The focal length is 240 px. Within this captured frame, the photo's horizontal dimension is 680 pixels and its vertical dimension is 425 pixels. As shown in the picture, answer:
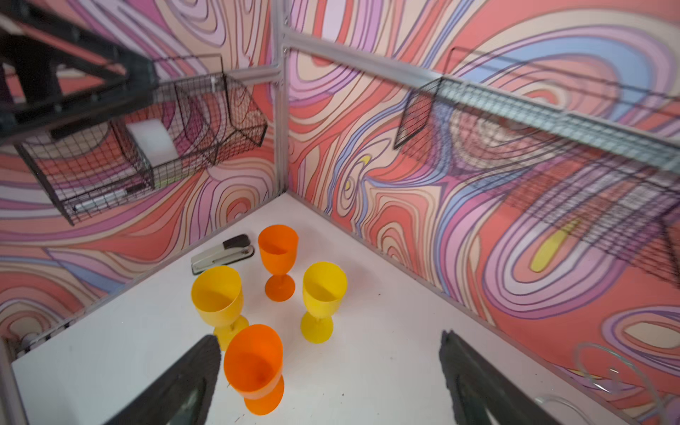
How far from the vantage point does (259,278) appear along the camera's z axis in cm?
62.1

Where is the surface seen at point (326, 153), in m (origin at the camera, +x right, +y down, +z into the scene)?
(0.001, -0.172, 0.742)

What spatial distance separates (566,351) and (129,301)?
1000 millimetres

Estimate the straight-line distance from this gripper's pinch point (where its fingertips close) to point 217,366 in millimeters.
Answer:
43

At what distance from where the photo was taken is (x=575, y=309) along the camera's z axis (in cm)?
49.5

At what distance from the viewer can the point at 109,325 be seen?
504 millimetres

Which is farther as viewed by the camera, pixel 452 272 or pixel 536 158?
pixel 452 272

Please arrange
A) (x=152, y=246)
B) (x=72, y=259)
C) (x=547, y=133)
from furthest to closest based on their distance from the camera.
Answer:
(x=152, y=246) > (x=72, y=259) > (x=547, y=133)

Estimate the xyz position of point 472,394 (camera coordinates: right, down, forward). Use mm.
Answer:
(48, 55, 77)

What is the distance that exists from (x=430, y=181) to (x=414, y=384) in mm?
418

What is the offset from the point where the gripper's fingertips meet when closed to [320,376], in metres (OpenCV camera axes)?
(-0.010, 0.259, 0.386)

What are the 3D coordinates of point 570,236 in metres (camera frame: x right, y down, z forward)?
(0.464, 0.042, 0.452)

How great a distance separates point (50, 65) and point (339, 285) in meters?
0.44

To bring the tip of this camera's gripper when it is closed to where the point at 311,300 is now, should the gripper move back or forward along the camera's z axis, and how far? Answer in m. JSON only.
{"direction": "forward", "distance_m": 0.327}

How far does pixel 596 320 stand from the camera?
1.572 ft

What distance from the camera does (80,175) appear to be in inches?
17.32

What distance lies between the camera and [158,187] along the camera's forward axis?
1.415ft

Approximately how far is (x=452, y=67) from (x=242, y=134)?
1.593 feet

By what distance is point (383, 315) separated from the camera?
0.59 meters

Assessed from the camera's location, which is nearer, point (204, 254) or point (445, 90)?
point (445, 90)

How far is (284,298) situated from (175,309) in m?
0.24

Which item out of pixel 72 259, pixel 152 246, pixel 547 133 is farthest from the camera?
pixel 152 246

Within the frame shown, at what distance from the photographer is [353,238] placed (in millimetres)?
761

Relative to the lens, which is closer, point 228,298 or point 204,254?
point 228,298

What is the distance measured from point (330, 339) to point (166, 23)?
26.80 inches

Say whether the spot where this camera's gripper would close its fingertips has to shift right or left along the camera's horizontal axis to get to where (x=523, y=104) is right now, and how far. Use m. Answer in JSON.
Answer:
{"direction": "right", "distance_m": 0.317}

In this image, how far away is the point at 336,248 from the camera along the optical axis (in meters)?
0.72
